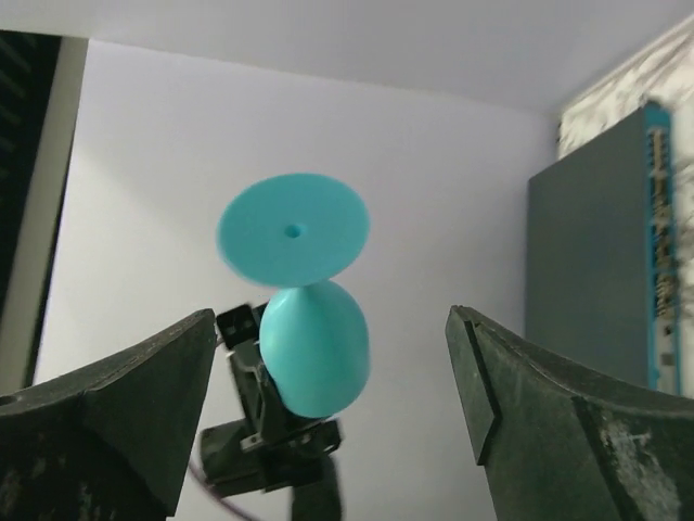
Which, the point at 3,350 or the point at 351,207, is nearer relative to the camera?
the point at 351,207

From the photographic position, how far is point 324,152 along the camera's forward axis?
835 millimetres

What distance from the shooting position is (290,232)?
213 mm

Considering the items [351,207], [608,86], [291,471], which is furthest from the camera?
[608,86]

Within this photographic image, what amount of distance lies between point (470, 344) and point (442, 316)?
73.0cm

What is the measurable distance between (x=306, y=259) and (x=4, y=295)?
2.899 m

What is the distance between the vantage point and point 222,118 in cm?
81.4

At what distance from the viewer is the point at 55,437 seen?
68 millimetres

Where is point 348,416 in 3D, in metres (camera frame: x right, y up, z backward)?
(-0.003, -0.286, -0.797)

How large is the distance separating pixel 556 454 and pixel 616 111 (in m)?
0.798

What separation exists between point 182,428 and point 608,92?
84.9cm

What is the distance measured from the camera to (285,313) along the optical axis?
26.9 centimetres

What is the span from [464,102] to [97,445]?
0.933 meters

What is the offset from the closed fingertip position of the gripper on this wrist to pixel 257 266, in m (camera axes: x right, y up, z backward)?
(-0.038, 0.018, -0.051)

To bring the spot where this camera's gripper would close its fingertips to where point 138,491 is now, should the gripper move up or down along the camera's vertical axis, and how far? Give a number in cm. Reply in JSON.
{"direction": "down", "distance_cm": 3.1}

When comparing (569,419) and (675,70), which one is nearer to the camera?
(569,419)

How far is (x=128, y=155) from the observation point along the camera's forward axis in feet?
2.589

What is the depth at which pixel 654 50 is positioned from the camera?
636 mm

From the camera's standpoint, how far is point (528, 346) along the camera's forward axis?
10.4 centimetres

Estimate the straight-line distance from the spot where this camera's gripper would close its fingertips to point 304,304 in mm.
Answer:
118

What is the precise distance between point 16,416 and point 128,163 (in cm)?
83.7

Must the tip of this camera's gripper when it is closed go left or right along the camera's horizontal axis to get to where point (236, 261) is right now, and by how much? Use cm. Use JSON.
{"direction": "left", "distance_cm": 4.8}

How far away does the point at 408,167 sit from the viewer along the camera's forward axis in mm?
855

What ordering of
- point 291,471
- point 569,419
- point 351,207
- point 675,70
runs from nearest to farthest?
point 569,419
point 351,207
point 291,471
point 675,70

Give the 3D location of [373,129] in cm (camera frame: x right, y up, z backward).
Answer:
(4.7, 26.8, -85.2)

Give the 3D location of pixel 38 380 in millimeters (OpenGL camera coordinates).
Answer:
(-543, -203, -731)

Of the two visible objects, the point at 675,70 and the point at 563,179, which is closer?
the point at 675,70
